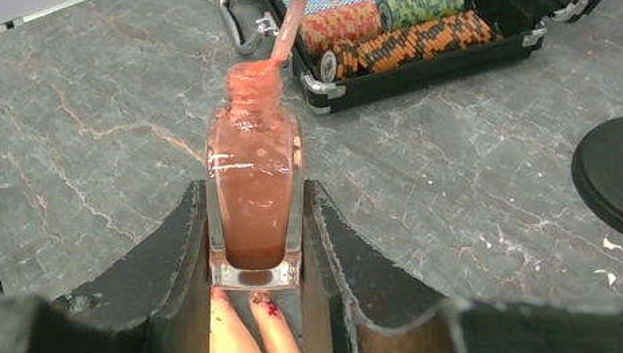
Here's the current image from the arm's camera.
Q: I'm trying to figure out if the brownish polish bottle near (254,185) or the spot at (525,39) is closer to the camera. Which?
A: The closer one is the brownish polish bottle near (254,185).
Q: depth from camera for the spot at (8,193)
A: I'd say 0.431 m.
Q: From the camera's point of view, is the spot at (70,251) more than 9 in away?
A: Yes.
